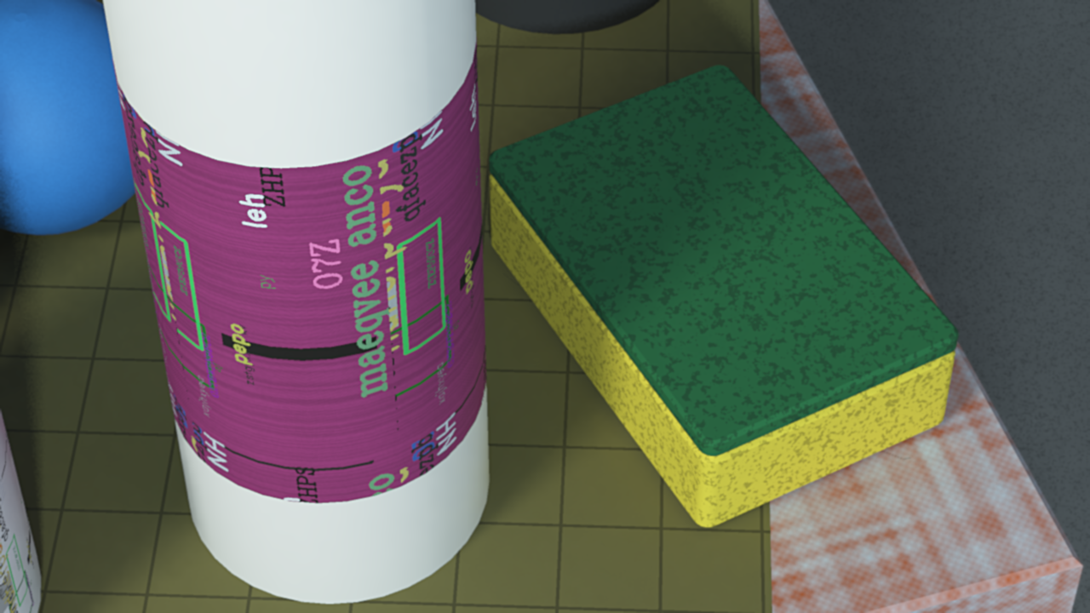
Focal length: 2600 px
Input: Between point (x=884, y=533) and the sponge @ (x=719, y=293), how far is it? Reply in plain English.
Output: A straight line from the sponge @ (x=719, y=293) to point (x=884, y=533) would be 2.9 inches long.
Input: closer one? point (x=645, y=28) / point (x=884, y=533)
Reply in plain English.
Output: In the comparison between point (x=645, y=28) and point (x=884, y=533), the closer to the camera is point (x=884, y=533).
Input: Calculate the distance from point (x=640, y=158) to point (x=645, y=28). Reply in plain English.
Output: distance from point (x=640, y=158) to point (x=645, y=28) is roughly 3.8 inches
